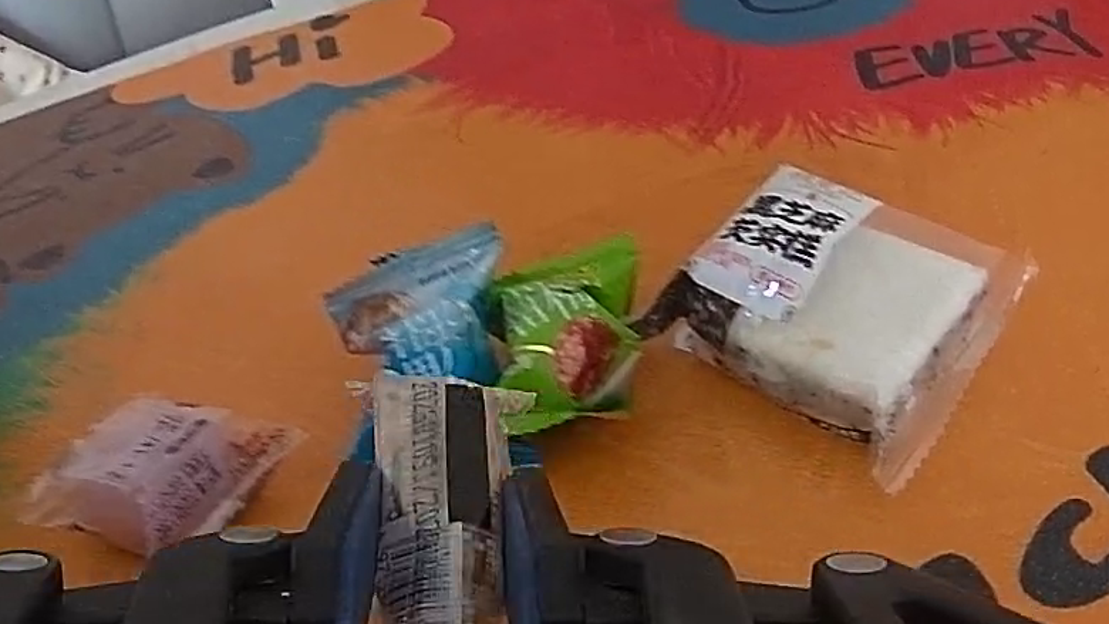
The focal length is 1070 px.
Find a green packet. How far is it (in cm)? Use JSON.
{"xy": [560, 313], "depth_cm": 23.6}
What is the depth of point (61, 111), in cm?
48.4
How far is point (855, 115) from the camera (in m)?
0.318
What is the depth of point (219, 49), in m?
0.488
